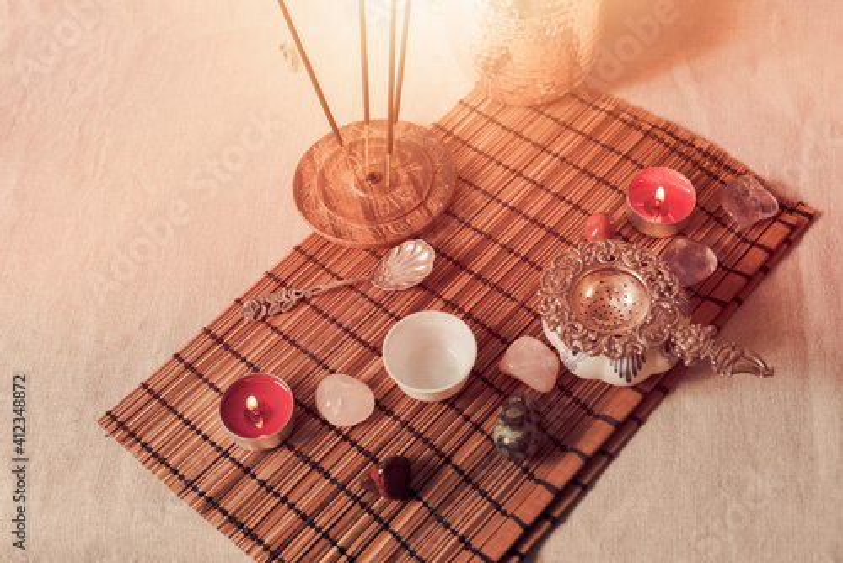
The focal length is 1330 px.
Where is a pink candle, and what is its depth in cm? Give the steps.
Position in the image: (258, 412)
Opposite edges: (252, 375), (265, 449)
Span in pixels = sqrt((265 - 252)**2 + (449 - 375)**2) = 75 px
True span ~ 3.7 cm
Depth = focal length * true span / span in pixels = 1330 * 3.7 / 75 = 65.6 cm
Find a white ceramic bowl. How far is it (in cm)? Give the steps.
Position in the image: (430, 354)
Opposite edges: (383, 358), (476, 351)
Span in pixels = sqrt((476 - 383)**2 + (358 - 351)**2) = 93 px
True span ~ 4.7 cm
Depth = focal length * true span / span in pixels = 1330 * 4.7 / 93 = 67.2 cm
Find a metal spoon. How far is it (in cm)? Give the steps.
Position in the image: (381, 277)
Opposite edges: (243, 312), (435, 257)
Span in pixels = sqrt((435 - 243)**2 + (312 - 257)**2) = 200 px
True span ~ 10.6 cm
Depth = focal length * true span / span in pixels = 1330 * 10.6 / 200 = 70.5 cm
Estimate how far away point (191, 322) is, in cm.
71.2
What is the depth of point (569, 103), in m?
0.767
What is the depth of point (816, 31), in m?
0.799
